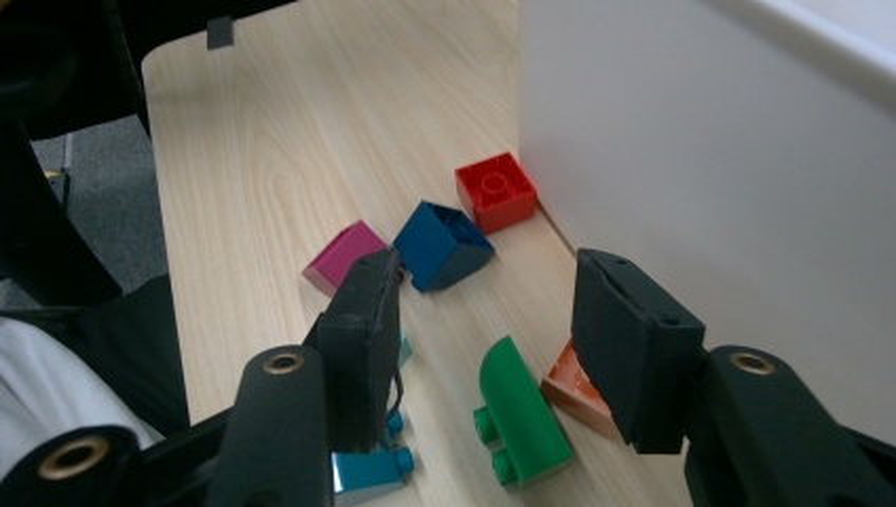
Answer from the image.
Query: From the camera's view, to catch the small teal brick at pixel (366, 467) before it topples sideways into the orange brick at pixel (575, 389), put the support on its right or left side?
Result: right
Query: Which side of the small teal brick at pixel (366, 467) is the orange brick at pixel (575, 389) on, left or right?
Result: right
